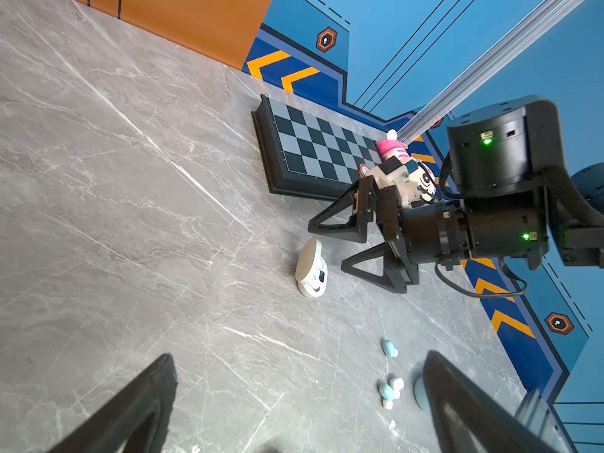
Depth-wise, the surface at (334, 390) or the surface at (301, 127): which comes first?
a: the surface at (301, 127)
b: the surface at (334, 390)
b

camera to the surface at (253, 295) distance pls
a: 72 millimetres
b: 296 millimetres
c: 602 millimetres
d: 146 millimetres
b

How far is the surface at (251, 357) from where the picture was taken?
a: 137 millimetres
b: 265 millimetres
b

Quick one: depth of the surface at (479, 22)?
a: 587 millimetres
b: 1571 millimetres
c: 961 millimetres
a

